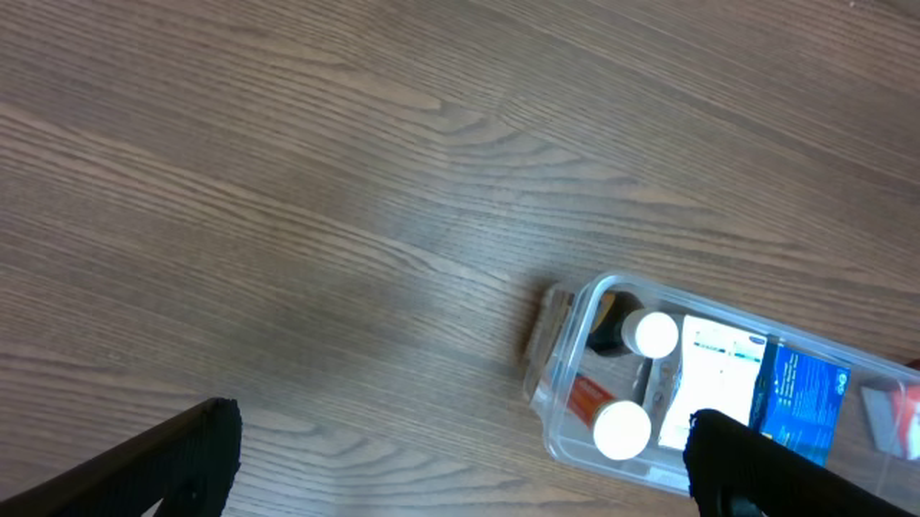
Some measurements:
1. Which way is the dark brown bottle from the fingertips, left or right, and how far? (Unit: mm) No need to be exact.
116 mm right
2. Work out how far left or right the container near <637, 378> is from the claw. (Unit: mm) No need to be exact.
158 mm right
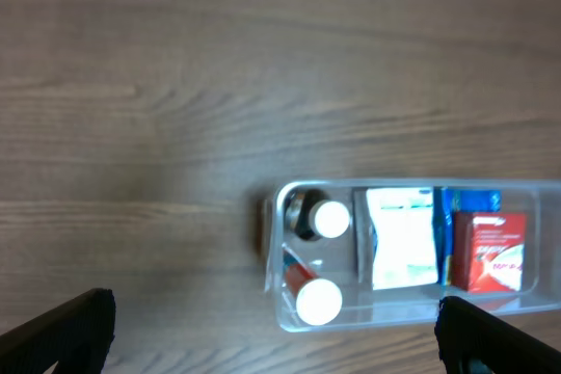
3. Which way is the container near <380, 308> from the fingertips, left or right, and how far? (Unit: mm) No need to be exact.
105 mm right
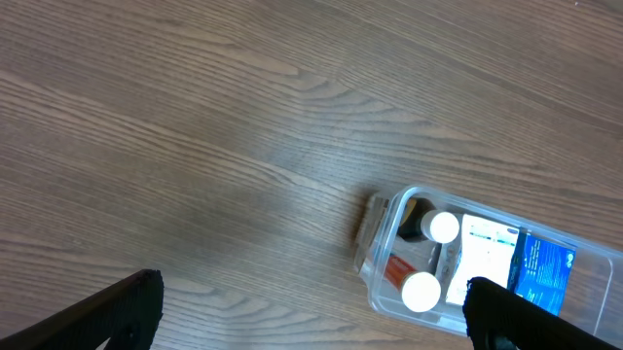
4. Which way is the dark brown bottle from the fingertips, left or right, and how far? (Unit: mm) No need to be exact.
116 mm right
